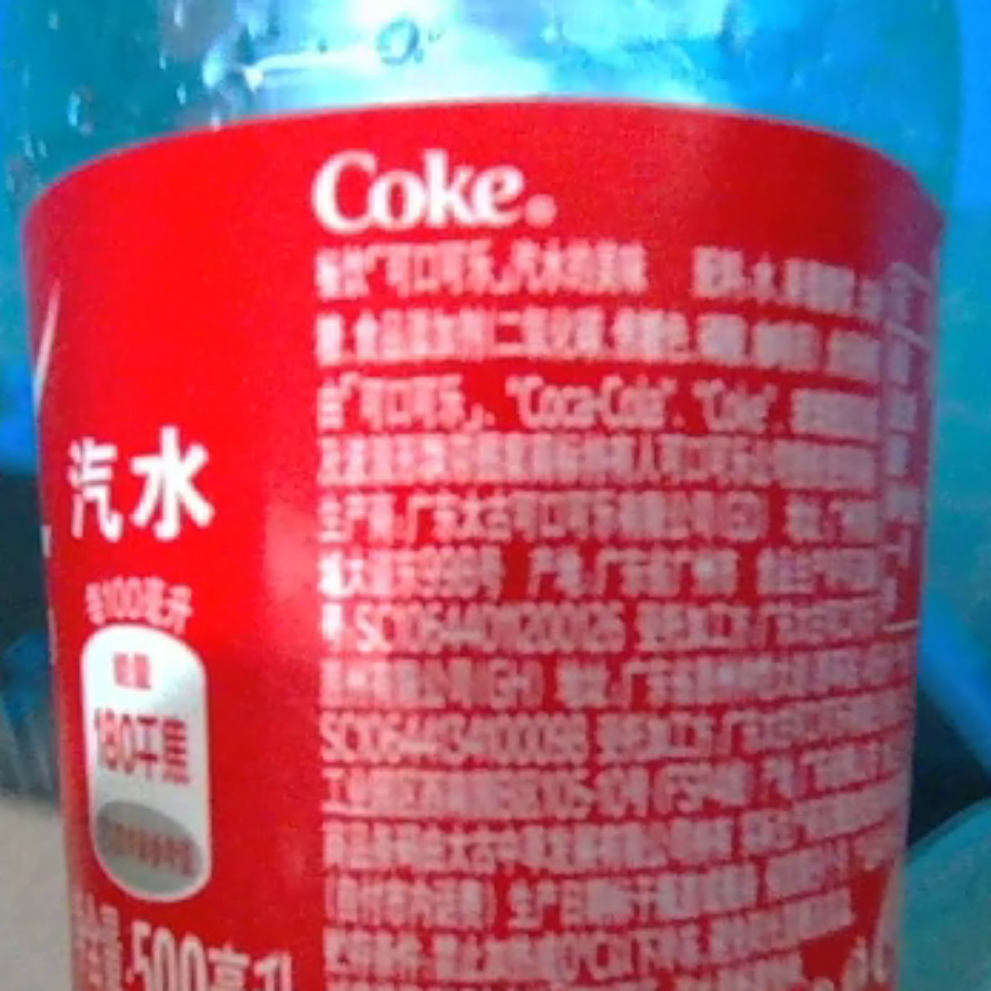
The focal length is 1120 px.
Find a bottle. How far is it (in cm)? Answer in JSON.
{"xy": [481, 284], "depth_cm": 5.4}
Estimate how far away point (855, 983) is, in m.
0.067
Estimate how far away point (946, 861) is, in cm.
29.4
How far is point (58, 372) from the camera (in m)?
0.066
